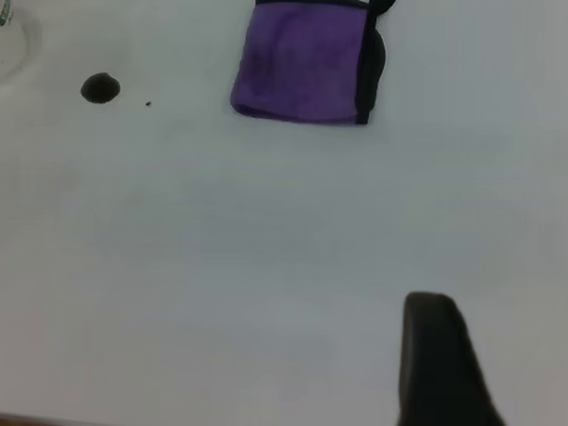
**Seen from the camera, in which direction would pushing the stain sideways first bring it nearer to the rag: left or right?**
Right.

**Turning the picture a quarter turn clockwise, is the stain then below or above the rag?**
Above.

